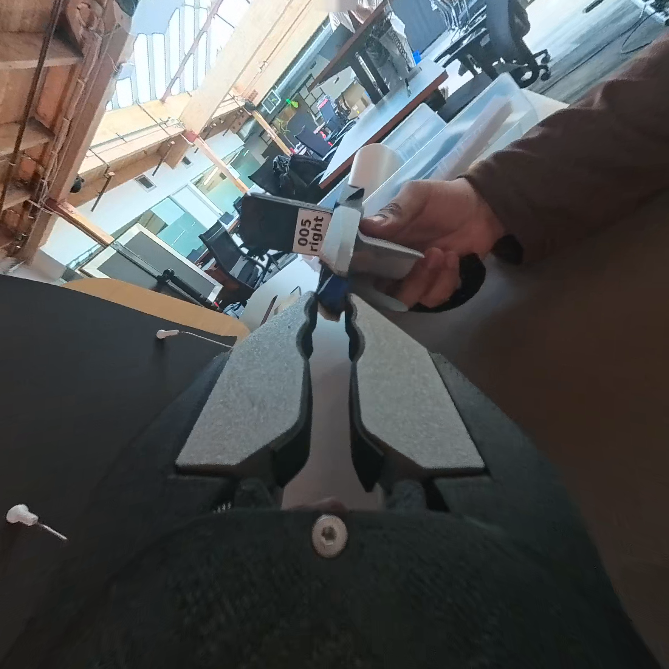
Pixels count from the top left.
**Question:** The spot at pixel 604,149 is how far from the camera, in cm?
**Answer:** 20.1 centimeters

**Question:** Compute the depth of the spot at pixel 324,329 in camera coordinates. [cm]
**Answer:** 43.9 centimeters

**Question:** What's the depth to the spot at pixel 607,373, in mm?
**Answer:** 171 millimeters

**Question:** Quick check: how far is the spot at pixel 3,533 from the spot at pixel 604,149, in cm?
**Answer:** 47.6 centimeters

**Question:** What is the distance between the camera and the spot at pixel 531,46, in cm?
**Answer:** 292.4 centimeters

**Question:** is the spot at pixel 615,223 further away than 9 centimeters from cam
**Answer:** yes

